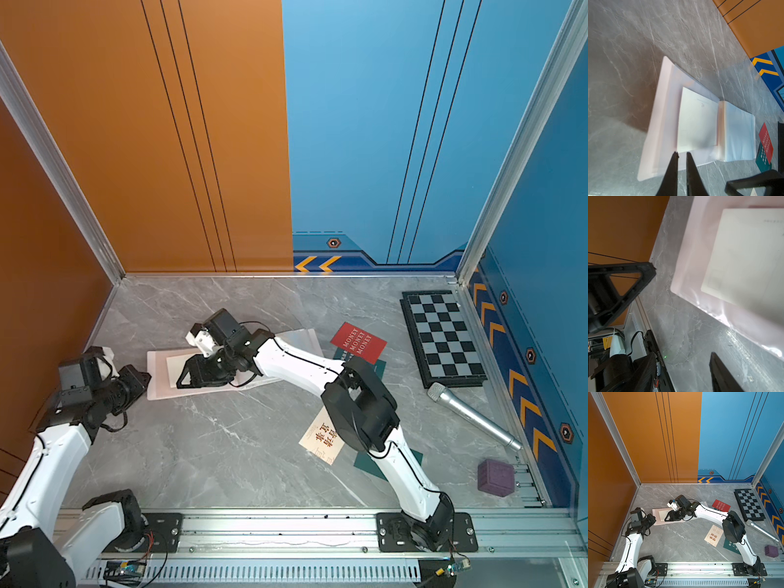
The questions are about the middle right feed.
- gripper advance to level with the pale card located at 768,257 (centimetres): 5.1
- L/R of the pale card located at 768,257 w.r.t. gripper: right
